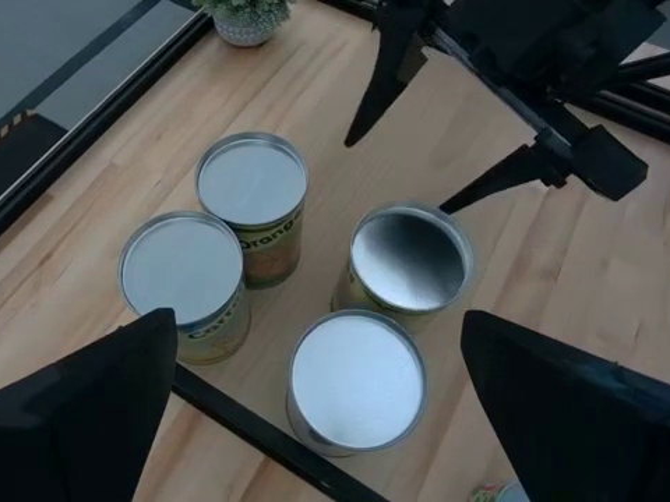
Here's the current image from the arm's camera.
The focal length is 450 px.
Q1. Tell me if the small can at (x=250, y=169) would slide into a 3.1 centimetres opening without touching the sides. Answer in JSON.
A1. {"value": false}

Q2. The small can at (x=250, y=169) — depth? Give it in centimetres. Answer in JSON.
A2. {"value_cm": 27.7}

